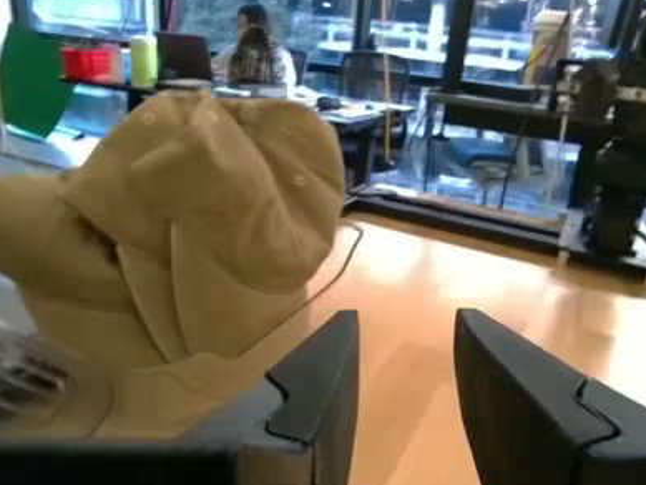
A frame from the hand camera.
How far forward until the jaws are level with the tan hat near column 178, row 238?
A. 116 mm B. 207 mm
B.
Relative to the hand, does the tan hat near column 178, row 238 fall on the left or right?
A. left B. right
A.
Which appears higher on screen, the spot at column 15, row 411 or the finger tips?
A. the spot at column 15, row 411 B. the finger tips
B.
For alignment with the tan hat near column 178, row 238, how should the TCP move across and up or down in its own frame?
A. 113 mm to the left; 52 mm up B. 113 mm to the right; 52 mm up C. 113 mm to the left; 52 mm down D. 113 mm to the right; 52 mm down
C.
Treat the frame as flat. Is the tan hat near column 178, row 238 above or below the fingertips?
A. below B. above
B.
